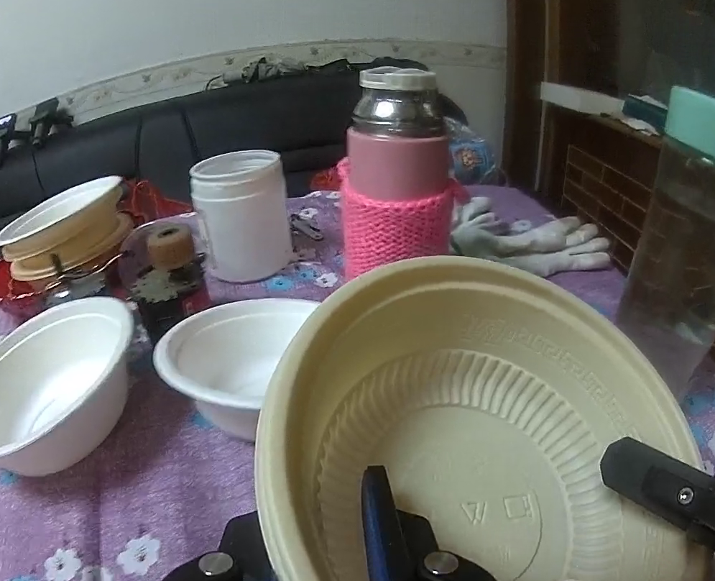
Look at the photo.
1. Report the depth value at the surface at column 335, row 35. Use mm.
~1405 mm
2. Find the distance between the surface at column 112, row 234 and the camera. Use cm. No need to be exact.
~40 cm
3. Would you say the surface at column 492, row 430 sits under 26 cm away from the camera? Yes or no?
yes
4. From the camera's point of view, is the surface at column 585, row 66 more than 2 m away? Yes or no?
no
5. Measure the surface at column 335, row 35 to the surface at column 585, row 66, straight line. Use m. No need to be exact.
~0.84 m
